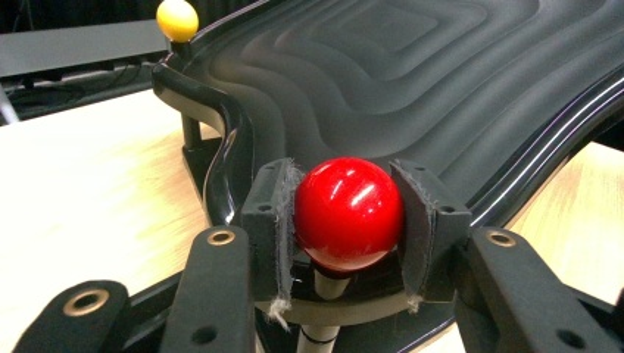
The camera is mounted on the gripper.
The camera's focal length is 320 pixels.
Determine whether the red ball is narrower than 6 centimeters. Return a boolean.
True
I want to know how far the red ball is from the camera. Answer in centimeters.
8.2
